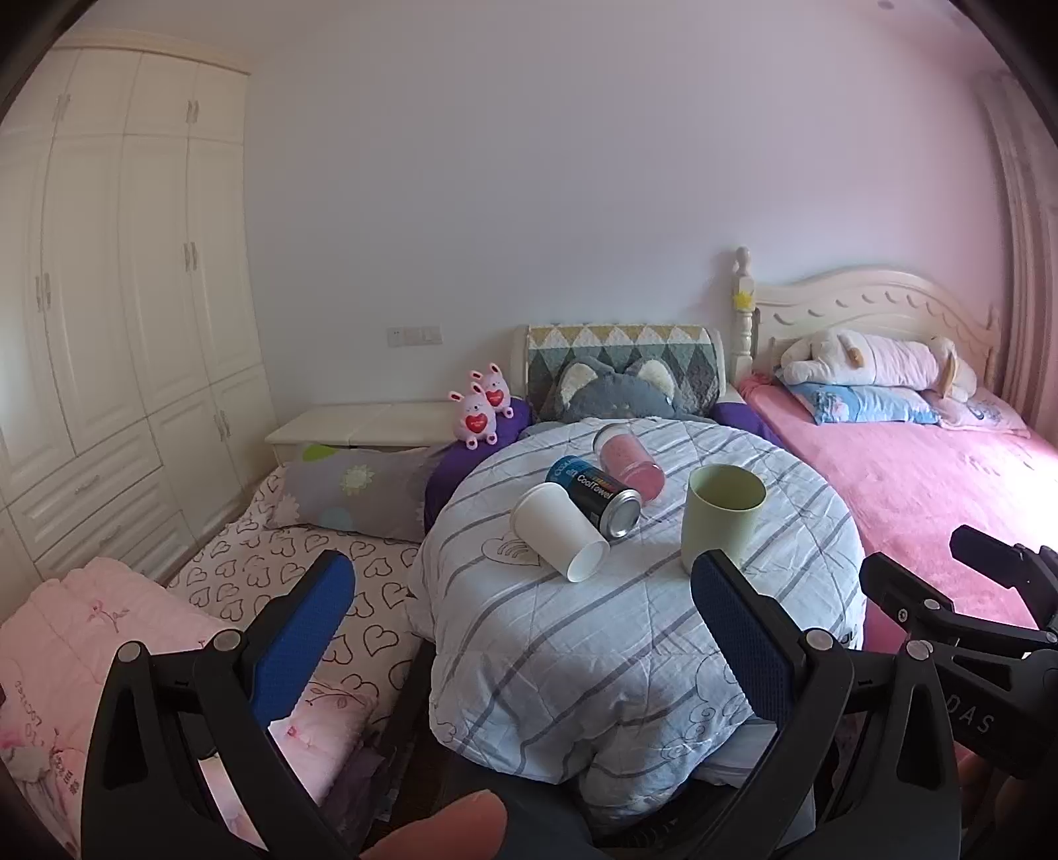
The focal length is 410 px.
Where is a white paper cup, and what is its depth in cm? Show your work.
Position in the image: (545, 518)
Opposite edges: (525, 494), (592, 574)
Apparent size = √((592 - 525)² + (574 - 494)²) = 104 px
Actual size ≈ 10.8 cm
Distance from the camera = focal length × actual size / apparent size = 410 × 10.8 / 104 = 42.6 cm
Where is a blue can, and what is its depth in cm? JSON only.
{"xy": [611, 506], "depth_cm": 42.3}
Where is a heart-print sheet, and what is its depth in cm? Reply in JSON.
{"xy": [248, 565], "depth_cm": 103.1}
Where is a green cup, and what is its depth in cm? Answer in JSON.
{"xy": [714, 530], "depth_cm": 33.0}
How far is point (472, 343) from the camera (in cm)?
162.4
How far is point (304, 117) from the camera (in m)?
1.319
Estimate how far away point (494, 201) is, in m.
1.384
